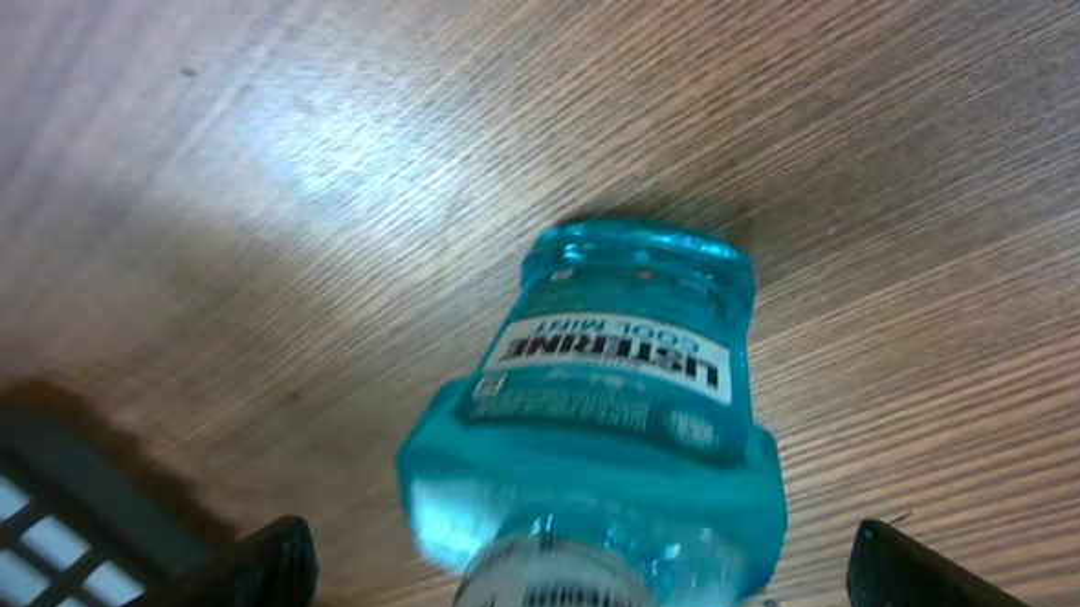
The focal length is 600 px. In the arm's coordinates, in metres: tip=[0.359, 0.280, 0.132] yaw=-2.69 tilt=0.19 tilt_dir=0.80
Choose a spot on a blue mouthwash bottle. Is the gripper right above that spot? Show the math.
Blue mouthwash bottle: at (593, 477)
Spot straight below the gripper: (579, 547)
Offset right in the image: about 0.001 m
Offset up in the image: about 0.006 m
Image right, in the arm's axes = (cos(yaw), sin(yaw)) = (cos(-2.69), sin(-2.69)) = (-0.900, -0.436)
Image up, in the arm's axes = (-sin(yaw), cos(yaw)) = (0.436, -0.900)
Move = offset right * image right + offset up * image up = 0.001 * (-0.900, -0.436) + 0.006 * (0.436, -0.900) = (0.002, -0.006) m
Goal = tip + move = (0.359, 0.280) + (0.002, -0.006) = (0.361, 0.274) m
Length of the move = sqrt(0.002^2 + (-0.006)^2) = 0.006 m
Lined up (within 0.02 m)? 0.006 < 0.02, so yes
